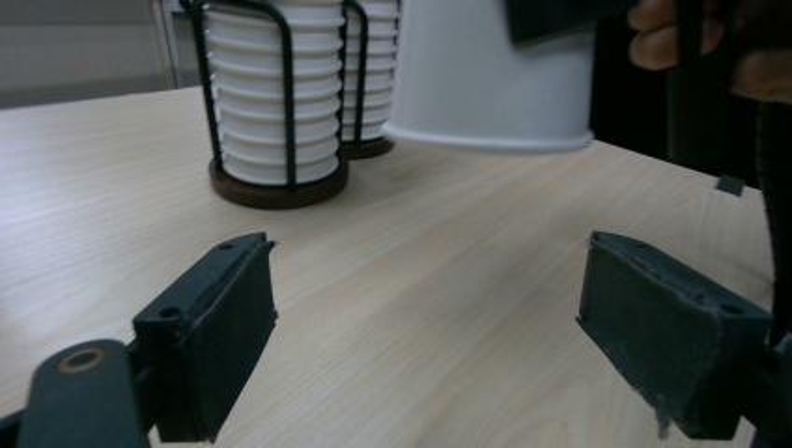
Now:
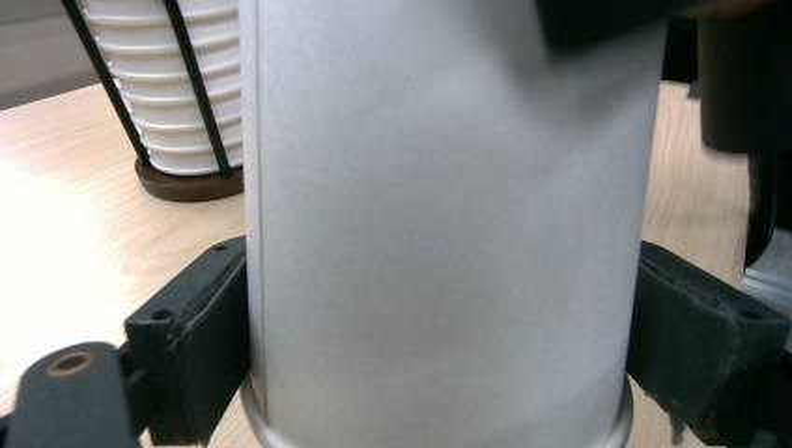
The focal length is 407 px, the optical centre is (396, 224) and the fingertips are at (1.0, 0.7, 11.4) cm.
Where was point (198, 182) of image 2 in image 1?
[266, 191]
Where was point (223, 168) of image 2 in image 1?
[290, 183]
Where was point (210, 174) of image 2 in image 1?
[277, 186]
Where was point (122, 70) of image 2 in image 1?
[223, 83]
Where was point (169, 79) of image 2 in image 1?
[264, 98]
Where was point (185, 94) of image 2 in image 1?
[276, 113]
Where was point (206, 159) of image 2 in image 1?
[277, 172]
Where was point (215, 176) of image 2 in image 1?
[282, 189]
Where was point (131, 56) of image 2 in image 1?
[235, 74]
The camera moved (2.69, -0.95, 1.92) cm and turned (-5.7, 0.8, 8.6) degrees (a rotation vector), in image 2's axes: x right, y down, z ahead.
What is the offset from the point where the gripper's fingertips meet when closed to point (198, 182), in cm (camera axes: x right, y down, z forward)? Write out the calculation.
In image 1: (266, 191)
Lens distortion: small
Corrected for the turn = (266, 191) rotated by (5.7, -0.8, -8.6) degrees = (252, 170)
Parallax in x = 252 - 198 = 54 px
Pixels from centre = 252 - 396 = -144 px
Depth = (focal length × move right - pixels from centre × move ahead) / parallax = (407 × 2.69 - (-144) × 1.92) / 54 = (1094.83 - (-276.48)) / 54 = 1371.31 / 54 = 25.4 cm
Right of the camera = (x - centre x) × depth / focal length = (198 - 396) × 25.4 / 407 = -12.4 cm
Down from the camera = (y - centre y) × depth / focal length = (182 - 224) × 25.4 / 407 = -2.6 cm
From the fingertips = (right, down, depth) - fingertips = (-12.4, -2.6, 25.4) - (1.0, 0.7, 11.4) = (-13.4, -3.3, 14.0) cm
Is that point where the fingertips would close? no
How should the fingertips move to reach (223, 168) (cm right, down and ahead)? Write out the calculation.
In image 1: (290, 183)
Lens distortion: small
Corrected for the turn = (290, 183) rotated by (5.7, -0.8, -8.6) degrees = (274, 159)
Parallax in x = 274 - 223 = 51 px
Pixels from centre = 274 - 396 = -122 px
Depth = (focal length × move right - pixels from centre × move ahead) / parallax = (407 × 2.69 - (-122) × 1.92) / 51 = (1094.83 - (-234.24)) / 51 = 1329.07 / 51 = 26.1 cm
Right of the camera = (x - centre x) × depth / focal length = (223 - 396) × 26.1 / 407 = -11.1 cm
Down from the camera = (y - centre y) × depth / focal length = (168 - 224) × 26.1 / 407 = -3.6 cm
From the fingertips = (right, down, depth) - fingertips = (-11.1, -3.6, 26.1) - (1.0, 0.7, 11.4) = (-12.1, -4.3, 14.7) cm
Is that point where the fingertips would close? no
